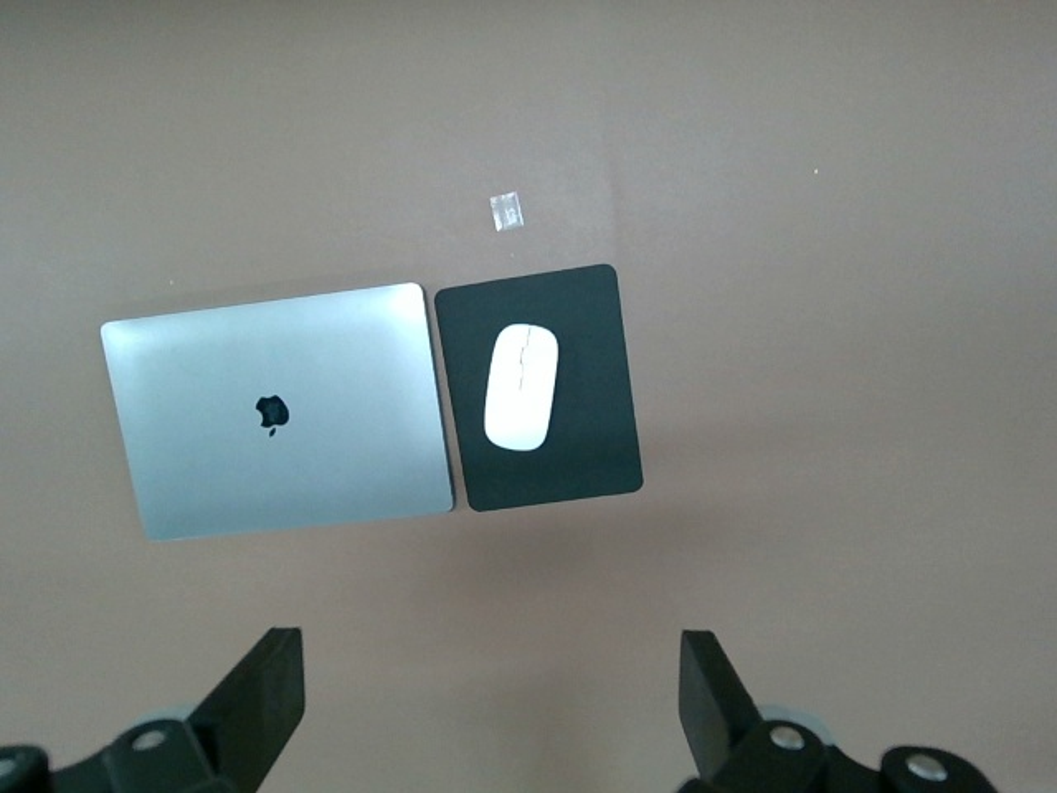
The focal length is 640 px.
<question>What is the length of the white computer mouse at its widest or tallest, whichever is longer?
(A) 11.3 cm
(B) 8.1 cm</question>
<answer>A</answer>
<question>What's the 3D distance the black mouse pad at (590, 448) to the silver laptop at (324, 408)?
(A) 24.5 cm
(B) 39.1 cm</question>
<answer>A</answer>
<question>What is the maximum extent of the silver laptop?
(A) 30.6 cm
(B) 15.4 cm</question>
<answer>A</answer>
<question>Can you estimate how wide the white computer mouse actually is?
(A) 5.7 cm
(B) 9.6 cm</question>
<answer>A</answer>
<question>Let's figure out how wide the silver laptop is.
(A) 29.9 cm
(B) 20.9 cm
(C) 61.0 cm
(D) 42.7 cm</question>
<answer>B</answer>
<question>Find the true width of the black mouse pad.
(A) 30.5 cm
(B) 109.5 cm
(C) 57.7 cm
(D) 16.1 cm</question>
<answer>D</answer>
